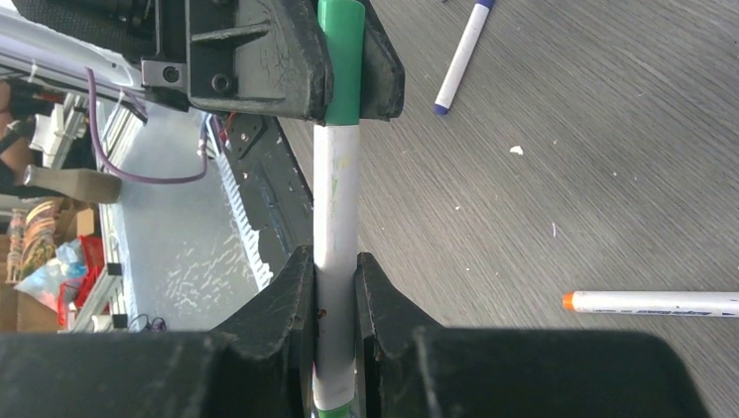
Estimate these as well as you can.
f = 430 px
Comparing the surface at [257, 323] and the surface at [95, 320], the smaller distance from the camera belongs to the surface at [257, 323].
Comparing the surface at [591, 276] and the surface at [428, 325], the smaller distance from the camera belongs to the surface at [428, 325].
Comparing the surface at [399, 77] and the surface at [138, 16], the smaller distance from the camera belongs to the surface at [399, 77].
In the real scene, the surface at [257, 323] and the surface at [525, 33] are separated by 32.7 centimetres, point to point.
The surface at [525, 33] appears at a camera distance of 33.2 centimetres.
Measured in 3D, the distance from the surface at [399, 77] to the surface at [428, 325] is 6.2 centimetres.
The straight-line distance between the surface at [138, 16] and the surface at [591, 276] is 29.8 centimetres.
